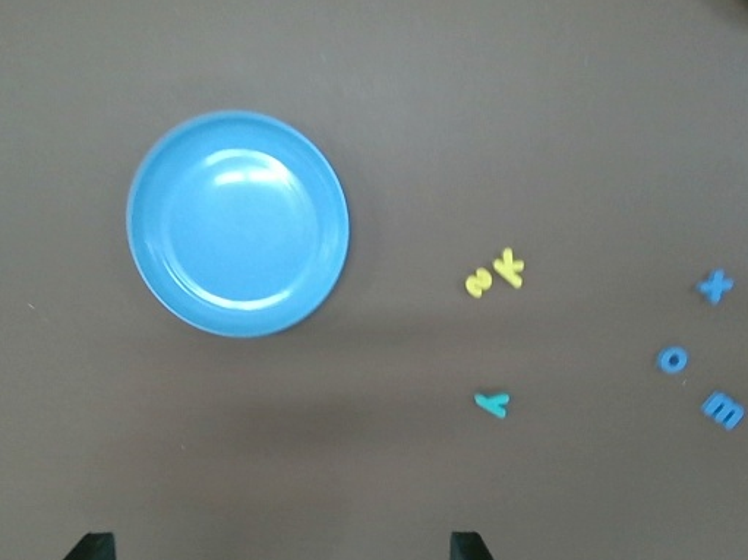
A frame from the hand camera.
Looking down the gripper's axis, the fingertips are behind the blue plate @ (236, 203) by 15 in.
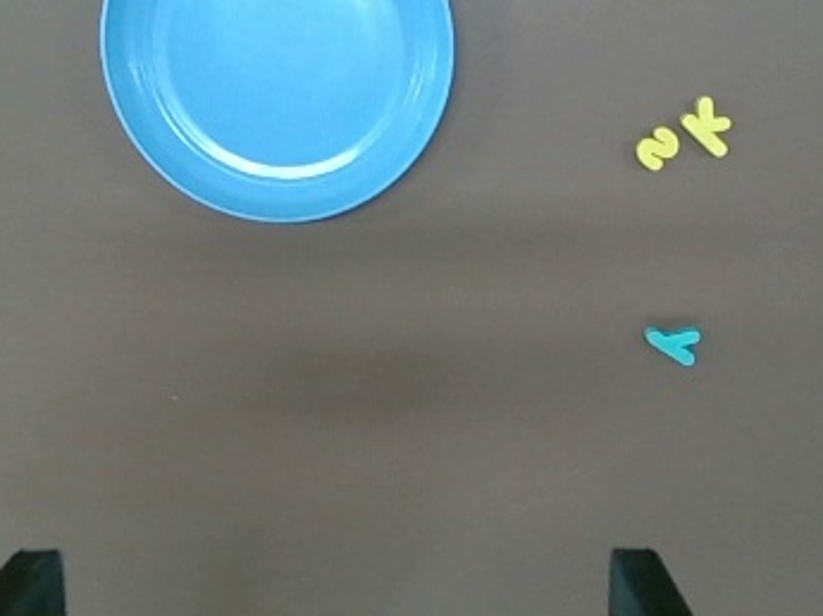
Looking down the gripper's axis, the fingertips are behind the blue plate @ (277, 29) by 15 in.
